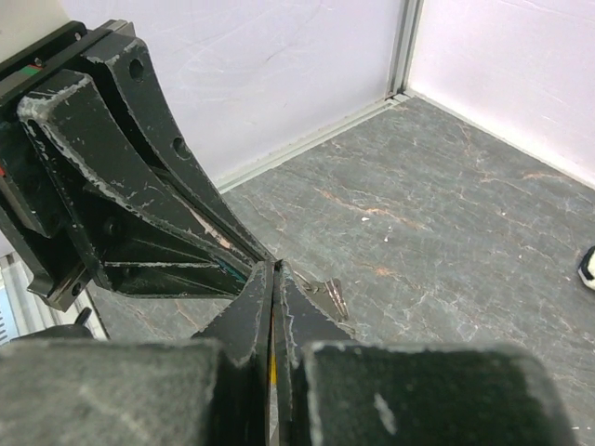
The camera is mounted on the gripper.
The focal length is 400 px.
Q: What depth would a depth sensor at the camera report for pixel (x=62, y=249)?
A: 160 millimetres
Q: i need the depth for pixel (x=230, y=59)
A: 607 millimetres
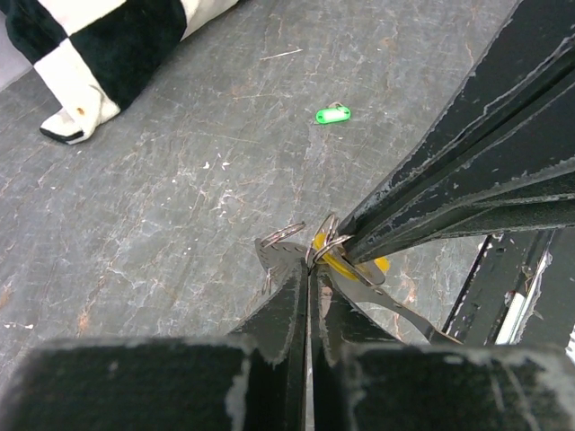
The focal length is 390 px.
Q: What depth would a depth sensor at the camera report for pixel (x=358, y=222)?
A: 112 millimetres
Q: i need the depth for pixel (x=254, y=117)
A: 555 millimetres
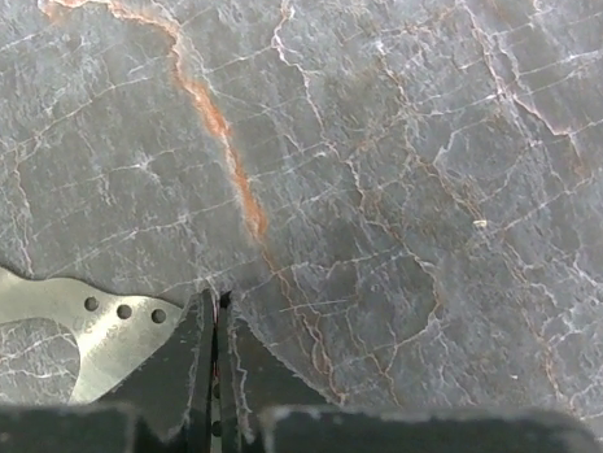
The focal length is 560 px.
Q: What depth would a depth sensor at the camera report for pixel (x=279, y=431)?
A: 33 millimetres
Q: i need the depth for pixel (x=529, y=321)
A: 163 millimetres
